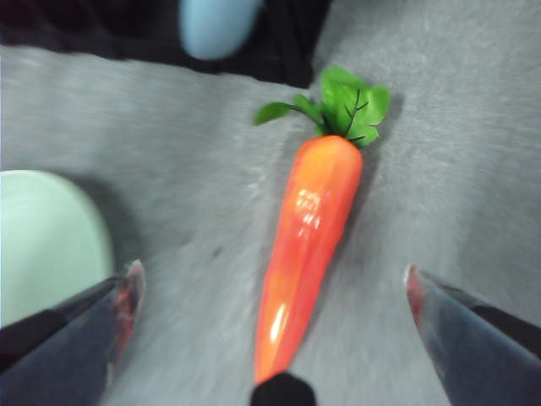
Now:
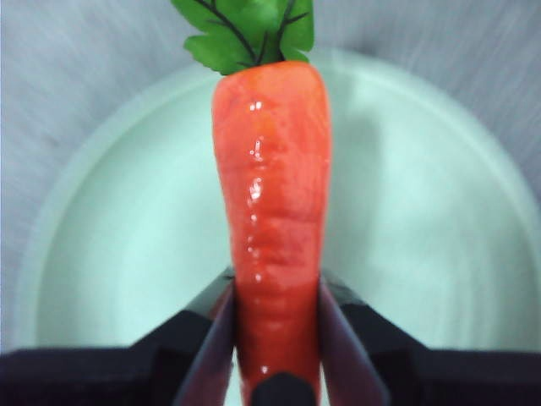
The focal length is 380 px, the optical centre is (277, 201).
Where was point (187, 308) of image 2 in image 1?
on the gripper
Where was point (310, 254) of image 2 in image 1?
moved
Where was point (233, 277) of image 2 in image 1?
on the gripper
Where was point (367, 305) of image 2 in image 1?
on the gripper
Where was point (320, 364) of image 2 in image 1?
on the gripper
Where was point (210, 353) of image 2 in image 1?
on the gripper
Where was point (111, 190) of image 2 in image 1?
out of view
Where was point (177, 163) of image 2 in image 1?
out of view
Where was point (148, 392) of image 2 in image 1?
on the gripper
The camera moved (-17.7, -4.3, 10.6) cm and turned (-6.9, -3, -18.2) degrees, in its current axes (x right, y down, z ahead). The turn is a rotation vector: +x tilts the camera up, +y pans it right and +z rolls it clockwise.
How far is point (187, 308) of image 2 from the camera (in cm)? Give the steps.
Same point in image 1: it moves with the camera, so can't triangulate
Estimated depth ≈ 9.8 cm
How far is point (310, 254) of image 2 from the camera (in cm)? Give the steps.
Same point in image 1: it moved, so can't triangulate
Estimated depth ≈ 11.1 cm
